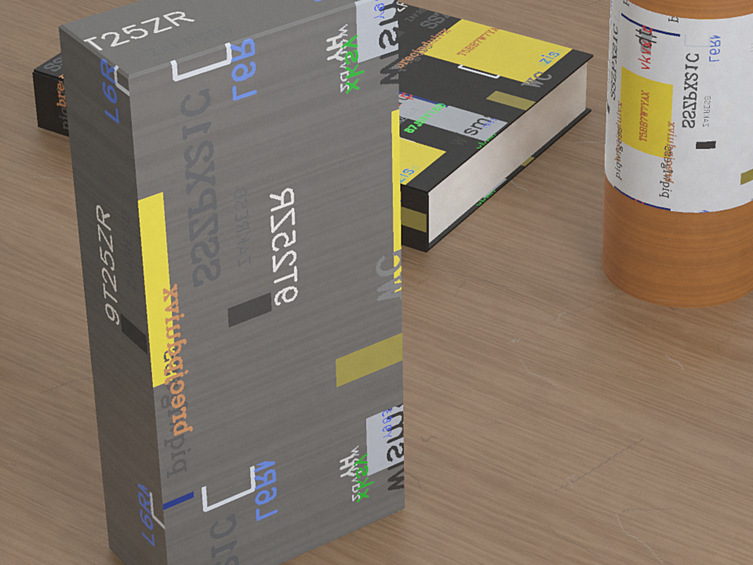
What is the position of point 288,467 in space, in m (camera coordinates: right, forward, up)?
(-0.027, 0.744, -0.056)

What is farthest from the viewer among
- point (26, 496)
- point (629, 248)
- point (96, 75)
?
point (629, 248)

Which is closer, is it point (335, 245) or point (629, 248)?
point (335, 245)

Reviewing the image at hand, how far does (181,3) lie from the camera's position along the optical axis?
2.232ft

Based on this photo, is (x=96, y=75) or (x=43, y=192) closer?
(x=96, y=75)

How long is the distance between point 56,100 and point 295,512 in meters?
0.293

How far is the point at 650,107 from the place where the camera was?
0.842 metres

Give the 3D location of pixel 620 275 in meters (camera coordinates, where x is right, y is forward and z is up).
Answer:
(0.088, 0.888, 0.003)

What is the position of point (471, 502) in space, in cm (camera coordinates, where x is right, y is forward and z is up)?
(3.1, 78.7, -7.1)

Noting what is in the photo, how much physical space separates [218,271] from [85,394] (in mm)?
164

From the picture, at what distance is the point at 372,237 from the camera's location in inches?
28.43

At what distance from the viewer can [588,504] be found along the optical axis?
78.5cm

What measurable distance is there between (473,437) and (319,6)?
0.195 m

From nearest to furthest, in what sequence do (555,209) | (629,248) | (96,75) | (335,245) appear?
(96,75), (335,245), (629,248), (555,209)

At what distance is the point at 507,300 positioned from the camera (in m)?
0.886

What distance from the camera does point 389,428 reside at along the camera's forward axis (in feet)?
2.503

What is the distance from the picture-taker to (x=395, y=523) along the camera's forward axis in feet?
2.554

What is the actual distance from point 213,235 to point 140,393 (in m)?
0.055

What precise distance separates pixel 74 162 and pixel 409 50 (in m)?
0.325

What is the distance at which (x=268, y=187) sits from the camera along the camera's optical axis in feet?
2.264

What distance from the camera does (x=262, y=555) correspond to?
75.5cm

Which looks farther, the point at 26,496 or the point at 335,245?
the point at 26,496

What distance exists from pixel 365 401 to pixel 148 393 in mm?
79
